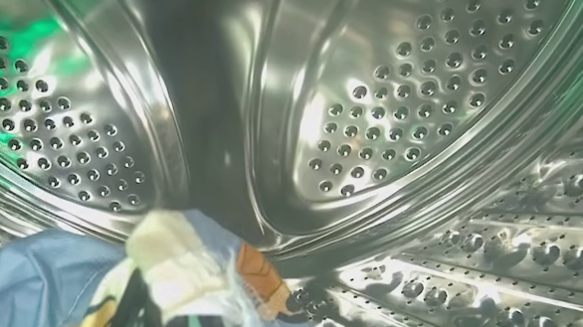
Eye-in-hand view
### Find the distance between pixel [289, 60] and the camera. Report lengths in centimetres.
Approximately 30.1 cm.

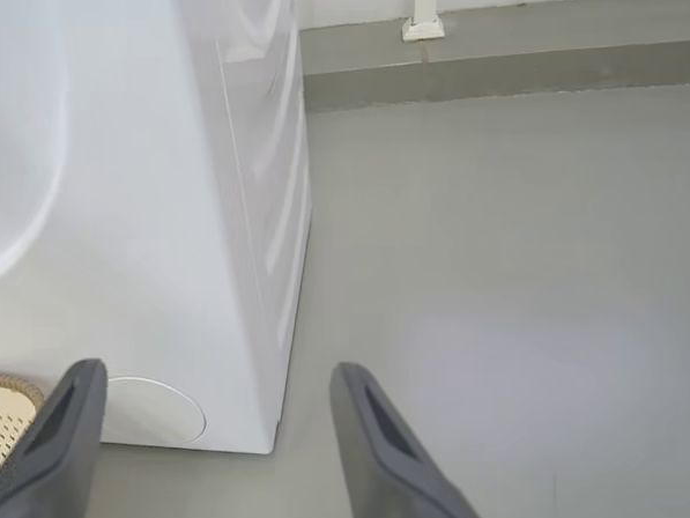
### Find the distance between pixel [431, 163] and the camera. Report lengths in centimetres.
Approximately 93.0 cm.

